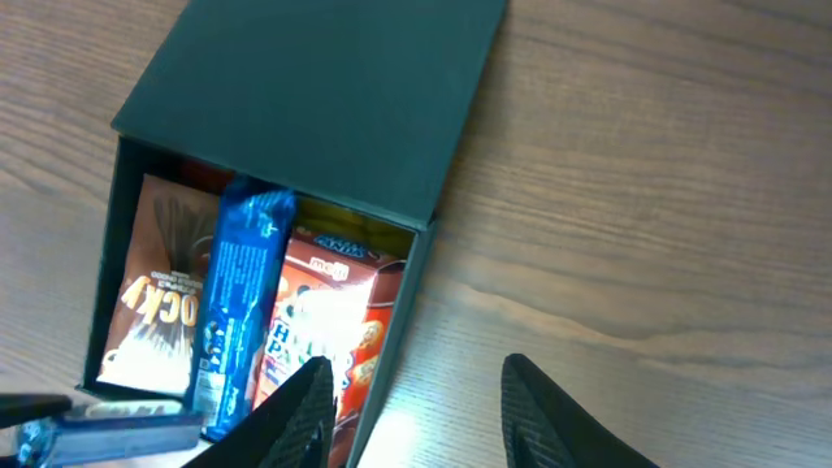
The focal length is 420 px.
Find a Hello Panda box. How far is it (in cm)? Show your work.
Location: (339, 277)
Edge pixels: (269, 332), (376, 362)
Apparent span = √((376 − 269)² + (362 − 332)²) = 111 px
Real span ≈ 6.8 cm
Depth = focal length × real span ÷ apparent span = 420 × 6.8 ÷ 111 = 25.7 cm
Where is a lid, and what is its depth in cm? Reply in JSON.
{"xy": [310, 91], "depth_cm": 25.5}
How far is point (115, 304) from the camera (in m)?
0.287
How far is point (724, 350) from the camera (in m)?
0.287
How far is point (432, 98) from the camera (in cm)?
25.0
